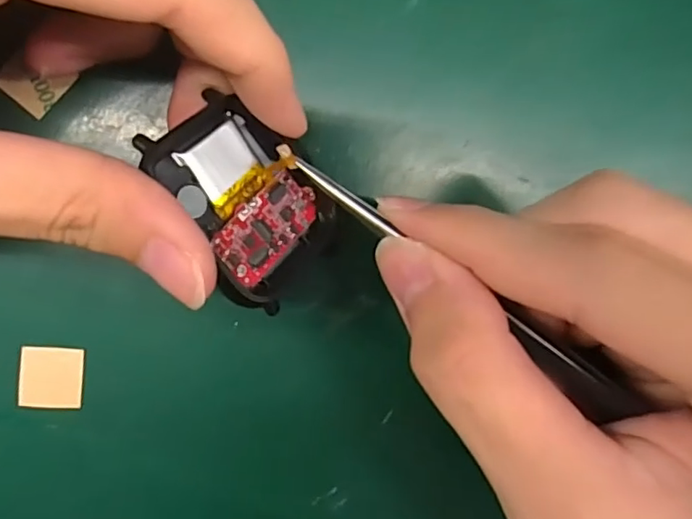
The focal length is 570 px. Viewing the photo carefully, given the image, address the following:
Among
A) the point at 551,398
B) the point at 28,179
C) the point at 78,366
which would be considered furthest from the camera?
the point at 78,366

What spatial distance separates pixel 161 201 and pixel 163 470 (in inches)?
3.32

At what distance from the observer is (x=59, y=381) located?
14.5cm

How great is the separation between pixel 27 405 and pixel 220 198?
0.076 meters

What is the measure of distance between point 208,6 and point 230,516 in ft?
0.434

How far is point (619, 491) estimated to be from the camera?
11.3 centimetres

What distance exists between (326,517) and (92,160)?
0.380ft

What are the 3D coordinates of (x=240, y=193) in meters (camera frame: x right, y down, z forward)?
(-0.025, -0.016, 0.131)

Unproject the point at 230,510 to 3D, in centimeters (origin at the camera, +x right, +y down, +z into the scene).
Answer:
(-3.2, 6.8, 16.1)

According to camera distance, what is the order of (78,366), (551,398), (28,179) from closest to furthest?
(28,179)
(551,398)
(78,366)

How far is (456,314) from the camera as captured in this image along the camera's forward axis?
0.391 feet

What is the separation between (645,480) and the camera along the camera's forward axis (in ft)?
0.376

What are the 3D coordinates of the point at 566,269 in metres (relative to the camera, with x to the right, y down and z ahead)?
(0.041, 0.001, 0.110)

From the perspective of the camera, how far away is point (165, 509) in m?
0.156

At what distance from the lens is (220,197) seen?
0.420 feet

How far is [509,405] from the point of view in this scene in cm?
11.4

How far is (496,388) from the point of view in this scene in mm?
114

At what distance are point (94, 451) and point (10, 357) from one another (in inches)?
1.29

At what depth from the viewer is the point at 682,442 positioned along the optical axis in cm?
11.4

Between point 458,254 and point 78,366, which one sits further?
point 78,366

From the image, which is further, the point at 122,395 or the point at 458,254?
the point at 122,395

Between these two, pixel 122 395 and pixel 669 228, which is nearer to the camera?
pixel 669 228

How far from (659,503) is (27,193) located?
12.9 cm
